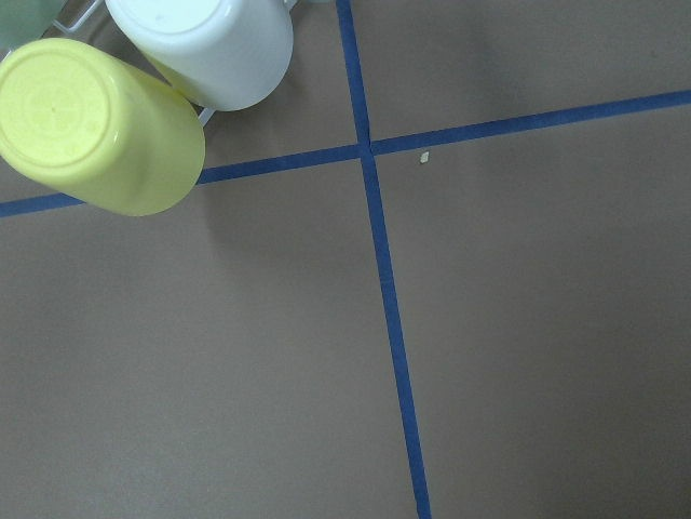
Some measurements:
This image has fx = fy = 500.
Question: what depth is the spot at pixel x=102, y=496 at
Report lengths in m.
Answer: Approximately 0.364 metres.

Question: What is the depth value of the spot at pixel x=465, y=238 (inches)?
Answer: It's 13.8 inches away.

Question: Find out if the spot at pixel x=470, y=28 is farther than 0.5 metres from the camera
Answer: No

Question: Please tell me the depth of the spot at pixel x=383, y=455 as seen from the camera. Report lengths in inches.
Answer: Roughly 14.2 inches.

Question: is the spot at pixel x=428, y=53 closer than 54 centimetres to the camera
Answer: Yes

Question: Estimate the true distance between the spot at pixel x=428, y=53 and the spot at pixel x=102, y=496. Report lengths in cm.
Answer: ~39.2 centimetres

